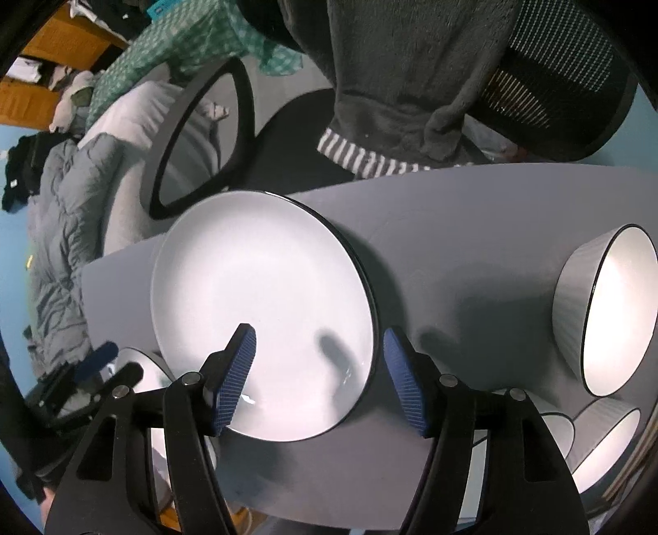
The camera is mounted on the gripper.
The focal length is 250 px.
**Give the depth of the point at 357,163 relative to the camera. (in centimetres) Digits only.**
32.3

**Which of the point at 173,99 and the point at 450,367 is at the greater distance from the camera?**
point at 173,99

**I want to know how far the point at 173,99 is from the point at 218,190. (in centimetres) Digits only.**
64.7

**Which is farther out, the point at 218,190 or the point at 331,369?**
point at 218,190

